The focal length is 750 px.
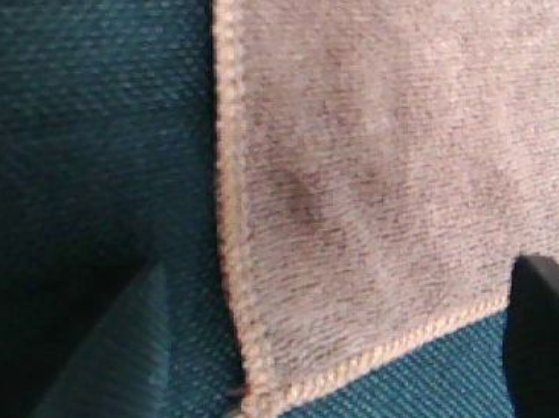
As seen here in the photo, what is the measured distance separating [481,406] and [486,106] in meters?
0.073

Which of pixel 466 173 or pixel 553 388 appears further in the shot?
pixel 466 173

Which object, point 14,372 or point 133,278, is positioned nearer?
point 14,372

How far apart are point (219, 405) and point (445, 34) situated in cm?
8.5

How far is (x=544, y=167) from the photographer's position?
182mm

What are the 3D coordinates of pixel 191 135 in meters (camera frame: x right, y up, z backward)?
(-0.015, 0.012, -0.126)

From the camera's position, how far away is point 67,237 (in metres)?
0.117

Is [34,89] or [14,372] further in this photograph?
[34,89]

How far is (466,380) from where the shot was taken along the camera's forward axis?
0.597 ft

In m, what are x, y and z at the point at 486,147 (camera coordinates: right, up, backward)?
(0.047, 0.014, -0.167)

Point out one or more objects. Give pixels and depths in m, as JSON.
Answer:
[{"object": "stitched hem", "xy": [223, 86], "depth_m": 0.126}]

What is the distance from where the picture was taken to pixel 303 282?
145 millimetres

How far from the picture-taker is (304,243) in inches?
5.62

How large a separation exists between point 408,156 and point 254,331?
0.048m

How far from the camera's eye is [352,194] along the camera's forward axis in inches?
5.79

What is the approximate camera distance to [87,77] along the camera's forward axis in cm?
11.3

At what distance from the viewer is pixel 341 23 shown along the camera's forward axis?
0.137m

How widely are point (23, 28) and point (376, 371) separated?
0.099m
